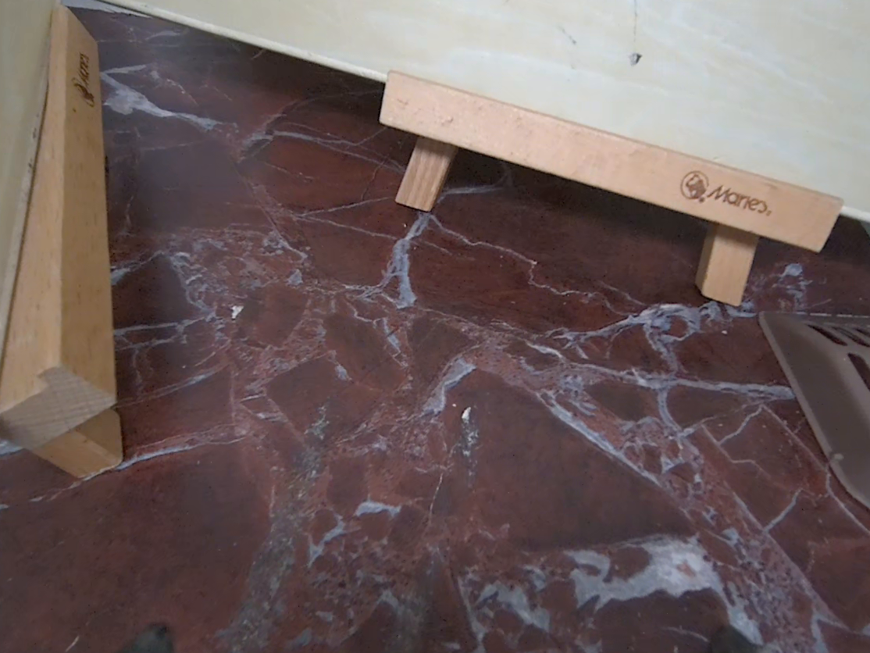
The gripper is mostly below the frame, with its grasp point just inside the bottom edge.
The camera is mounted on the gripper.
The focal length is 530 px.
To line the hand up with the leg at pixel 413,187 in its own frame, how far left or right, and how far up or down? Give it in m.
left 0.013 m, up 0.038 m
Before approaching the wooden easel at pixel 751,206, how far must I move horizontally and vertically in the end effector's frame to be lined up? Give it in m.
right 0.129 m, up 0.040 m
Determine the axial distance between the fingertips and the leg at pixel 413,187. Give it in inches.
approximately 8.0 in
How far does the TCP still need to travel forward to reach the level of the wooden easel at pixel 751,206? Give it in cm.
approximately 15.8 cm
